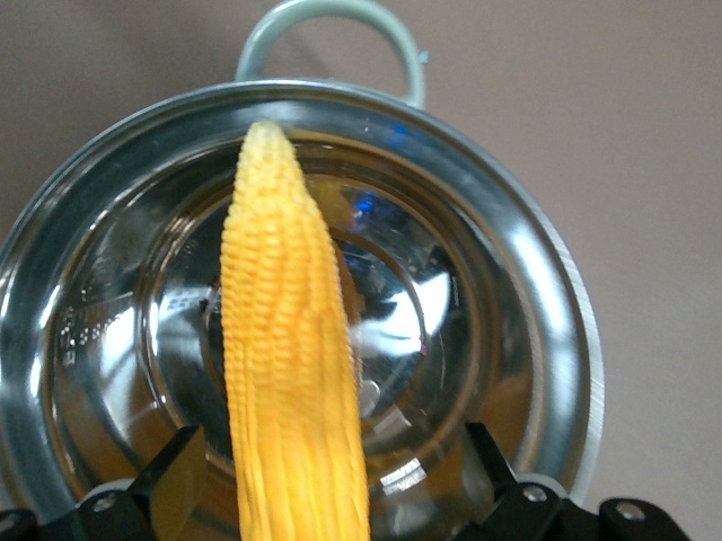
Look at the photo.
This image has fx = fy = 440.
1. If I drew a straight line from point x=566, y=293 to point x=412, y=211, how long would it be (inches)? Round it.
3 inches
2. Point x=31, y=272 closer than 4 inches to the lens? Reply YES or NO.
NO
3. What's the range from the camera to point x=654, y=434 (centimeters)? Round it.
31 centimeters
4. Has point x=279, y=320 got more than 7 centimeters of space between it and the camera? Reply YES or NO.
YES
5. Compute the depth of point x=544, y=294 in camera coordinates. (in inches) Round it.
7 inches
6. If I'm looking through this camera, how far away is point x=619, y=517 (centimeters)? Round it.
9 centimeters
